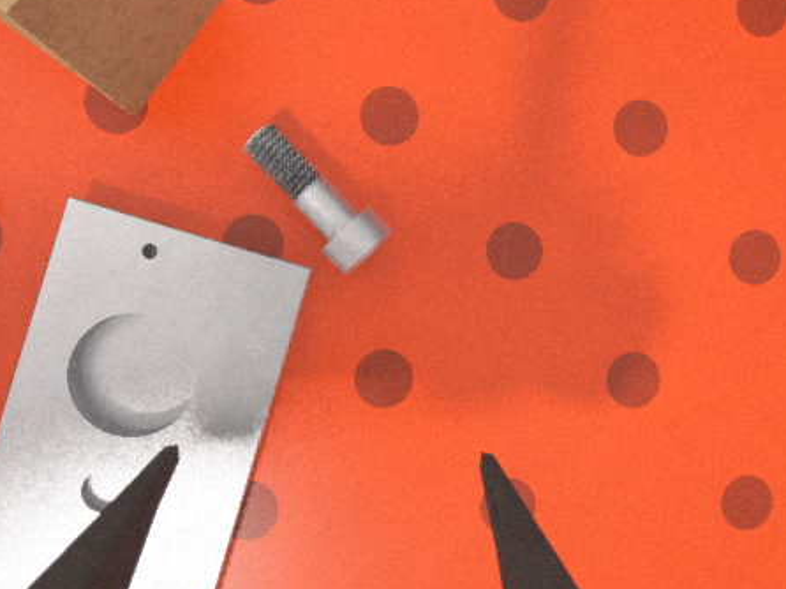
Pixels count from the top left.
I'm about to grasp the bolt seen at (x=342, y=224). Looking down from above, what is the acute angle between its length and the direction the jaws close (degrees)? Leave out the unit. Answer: 45
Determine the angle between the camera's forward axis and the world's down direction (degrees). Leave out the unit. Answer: 6
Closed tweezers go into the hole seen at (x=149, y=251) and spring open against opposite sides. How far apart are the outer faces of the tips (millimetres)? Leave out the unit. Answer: 4
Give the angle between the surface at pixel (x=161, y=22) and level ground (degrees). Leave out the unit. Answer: 90
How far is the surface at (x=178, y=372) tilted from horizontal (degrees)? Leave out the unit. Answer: 0
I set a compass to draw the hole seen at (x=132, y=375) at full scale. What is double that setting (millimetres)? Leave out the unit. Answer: 34
